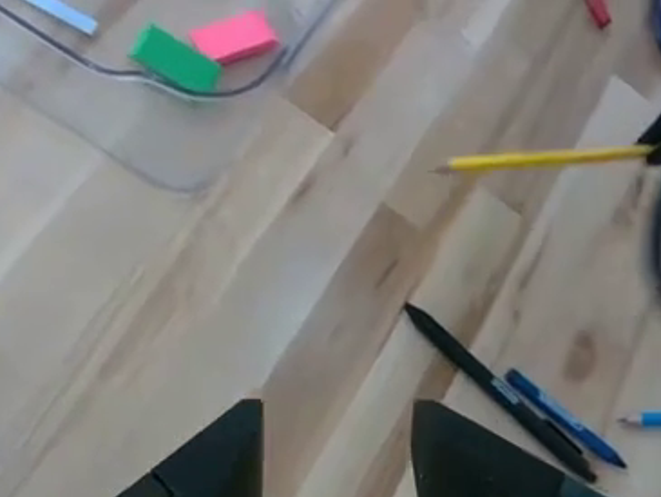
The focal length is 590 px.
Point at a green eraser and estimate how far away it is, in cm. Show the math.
Position in the image: (163, 53)
Edges: (138, 39), (214, 85)
Span in pixels = sqrt((214 - 138)**2 + (85 - 39)**2) = 89 px
Actual span ~ 4.7 cm
Depth = focal length * actual span / span in pixels = 590 * 4.7 / 89 = 31.2 cm
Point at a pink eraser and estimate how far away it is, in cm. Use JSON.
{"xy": [236, 38], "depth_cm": 32.9}
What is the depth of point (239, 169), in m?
0.320
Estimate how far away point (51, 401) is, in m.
0.272
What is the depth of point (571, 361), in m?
0.342
